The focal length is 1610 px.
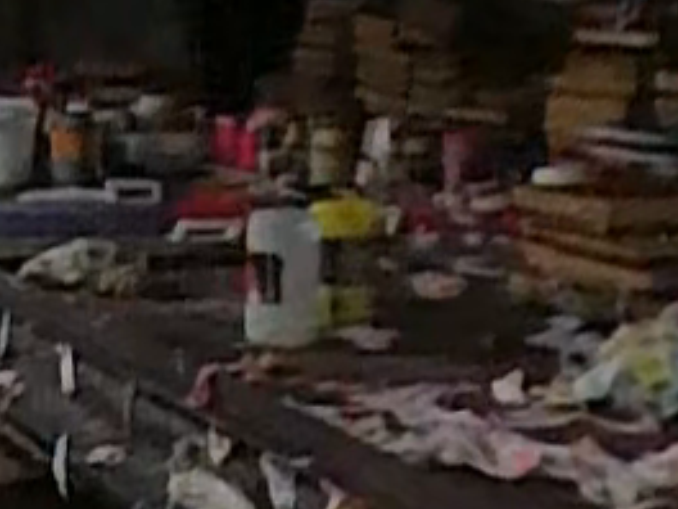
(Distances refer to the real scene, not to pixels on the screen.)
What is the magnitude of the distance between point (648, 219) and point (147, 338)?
2.296 feet

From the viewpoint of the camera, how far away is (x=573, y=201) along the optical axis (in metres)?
2.328

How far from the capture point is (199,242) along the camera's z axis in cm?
251.6

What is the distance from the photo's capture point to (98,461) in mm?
1929

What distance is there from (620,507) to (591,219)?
0.890 m

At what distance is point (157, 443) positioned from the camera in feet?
6.268

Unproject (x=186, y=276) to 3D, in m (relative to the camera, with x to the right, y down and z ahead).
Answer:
(-0.228, 0.033, 2.396)

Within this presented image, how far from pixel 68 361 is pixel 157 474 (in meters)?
0.350

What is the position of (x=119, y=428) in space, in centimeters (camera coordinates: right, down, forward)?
(-28.2, 22.3, 205.9)

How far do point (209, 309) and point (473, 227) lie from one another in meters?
0.685

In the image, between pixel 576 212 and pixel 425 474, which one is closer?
pixel 425 474

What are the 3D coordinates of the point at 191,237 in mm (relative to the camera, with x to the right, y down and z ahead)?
(-233, -26, 2534)

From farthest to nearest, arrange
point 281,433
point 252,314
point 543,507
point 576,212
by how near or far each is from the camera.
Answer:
point 576,212 → point 252,314 → point 281,433 → point 543,507

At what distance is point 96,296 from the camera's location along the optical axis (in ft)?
7.354

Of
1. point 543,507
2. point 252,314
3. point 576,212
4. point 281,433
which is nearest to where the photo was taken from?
point 543,507

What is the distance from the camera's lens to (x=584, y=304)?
208.8cm

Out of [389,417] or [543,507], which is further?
[389,417]

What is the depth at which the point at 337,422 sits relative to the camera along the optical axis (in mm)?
1622

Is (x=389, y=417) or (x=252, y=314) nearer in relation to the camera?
(x=389, y=417)

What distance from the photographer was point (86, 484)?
1953 millimetres

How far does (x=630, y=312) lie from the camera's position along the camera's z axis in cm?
203.1

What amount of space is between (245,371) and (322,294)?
0.878 ft

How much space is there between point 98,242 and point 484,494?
1068 mm
